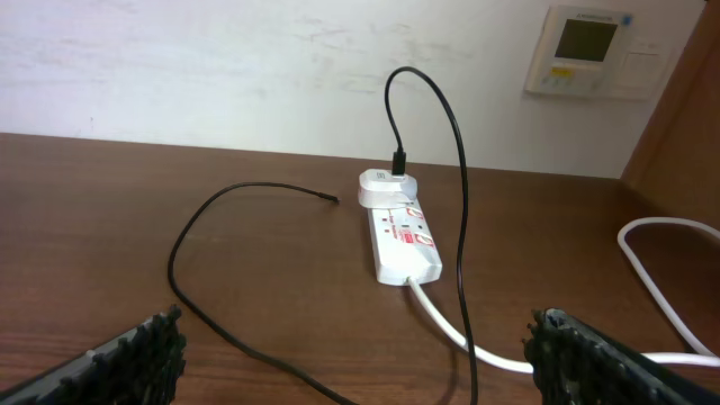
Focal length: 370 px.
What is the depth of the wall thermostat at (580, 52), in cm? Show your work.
Real span ≈ 14.1 cm
Edge pixels: (536, 47), (624, 57)
Span in the image = √((624 - 536)² + (57 - 47)²) = 89 px
Depth = focal length × real span / span in the image = 370 × 14.1 / 89 = 58.6 cm
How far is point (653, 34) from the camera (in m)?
0.55
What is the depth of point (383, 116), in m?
0.60
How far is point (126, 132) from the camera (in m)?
0.58
